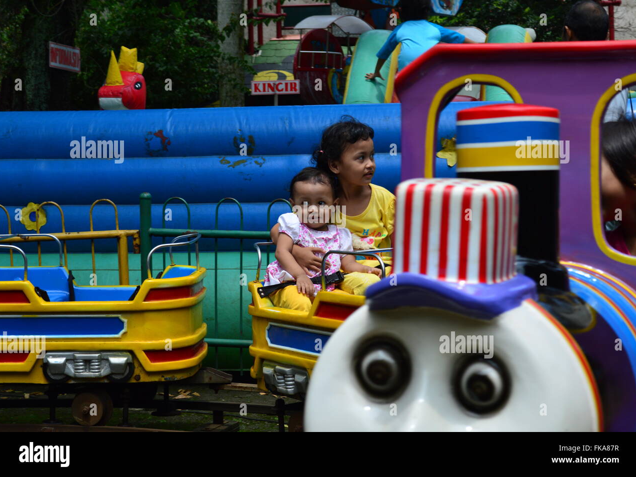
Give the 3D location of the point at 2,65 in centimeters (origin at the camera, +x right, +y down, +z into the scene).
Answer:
(-415, -228, 969)

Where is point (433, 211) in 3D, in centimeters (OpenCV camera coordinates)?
(19, -4, 119)

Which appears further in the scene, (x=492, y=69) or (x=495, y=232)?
(x=492, y=69)

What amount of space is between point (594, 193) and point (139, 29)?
363 inches

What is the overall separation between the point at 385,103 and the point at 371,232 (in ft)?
8.26

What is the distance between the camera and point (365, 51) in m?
7.05

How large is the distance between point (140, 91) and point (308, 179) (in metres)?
4.37

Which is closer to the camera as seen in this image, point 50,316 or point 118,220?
point 50,316

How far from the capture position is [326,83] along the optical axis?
9.52 metres

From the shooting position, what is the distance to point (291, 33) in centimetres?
1858

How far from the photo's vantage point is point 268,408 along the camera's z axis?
364 cm

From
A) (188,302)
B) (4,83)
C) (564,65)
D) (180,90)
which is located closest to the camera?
(564,65)

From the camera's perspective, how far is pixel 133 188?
222 inches

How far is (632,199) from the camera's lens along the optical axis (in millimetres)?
1996

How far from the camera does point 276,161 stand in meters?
5.50

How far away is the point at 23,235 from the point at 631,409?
11.8 ft

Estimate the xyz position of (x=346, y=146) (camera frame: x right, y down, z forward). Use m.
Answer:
(0.13, -0.41, 3.27)

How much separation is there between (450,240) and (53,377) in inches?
108

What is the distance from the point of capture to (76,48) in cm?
744

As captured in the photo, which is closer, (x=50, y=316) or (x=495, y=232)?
(x=495, y=232)

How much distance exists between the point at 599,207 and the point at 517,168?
1.31 feet

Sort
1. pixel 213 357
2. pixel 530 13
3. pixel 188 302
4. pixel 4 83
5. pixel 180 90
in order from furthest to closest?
1. pixel 530 13
2. pixel 180 90
3. pixel 4 83
4. pixel 213 357
5. pixel 188 302

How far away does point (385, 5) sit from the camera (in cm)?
896
